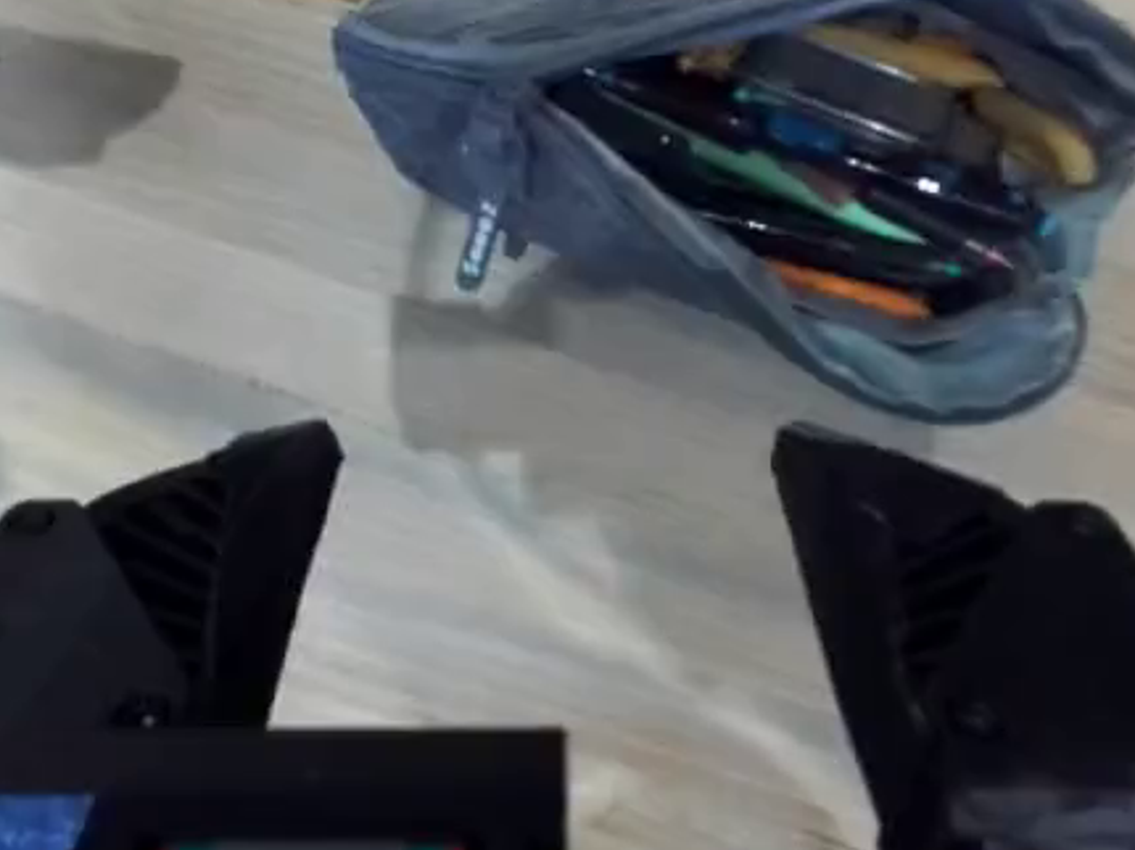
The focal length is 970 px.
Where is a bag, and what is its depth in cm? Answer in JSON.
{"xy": [494, 19], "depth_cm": 25.0}
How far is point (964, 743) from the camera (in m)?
0.109
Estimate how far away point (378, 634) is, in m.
0.378
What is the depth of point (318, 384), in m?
0.355
